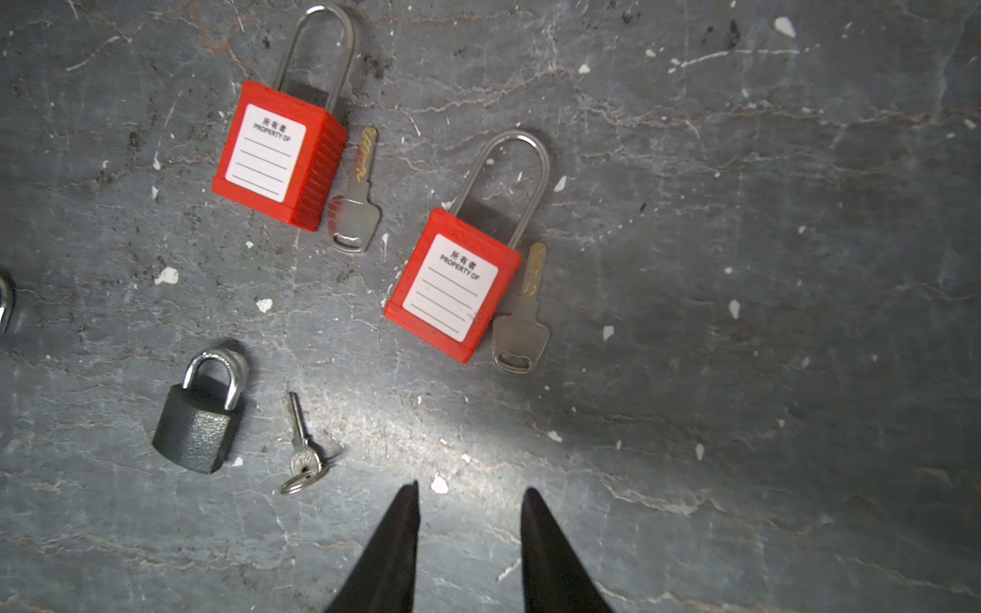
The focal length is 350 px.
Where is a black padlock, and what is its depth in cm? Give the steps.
Location: (200, 419)
Endpoints: (168, 393), (239, 420)
Apparent span = √((239 − 168)² + (420 − 393)²) = 76 px
Physical span ≈ 3.3 cm
Distance from the camera = focal length × physical span ÷ apparent span = 350 × 3.3 ÷ 76 = 15.2 cm
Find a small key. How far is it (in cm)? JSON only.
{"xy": [300, 451], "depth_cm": 16.0}
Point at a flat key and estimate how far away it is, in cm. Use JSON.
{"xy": [355, 207], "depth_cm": 15.4}
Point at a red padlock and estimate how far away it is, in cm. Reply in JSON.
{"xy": [281, 159], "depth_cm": 13.8}
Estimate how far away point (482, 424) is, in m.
0.152
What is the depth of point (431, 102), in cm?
15.2
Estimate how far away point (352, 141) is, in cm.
15.6
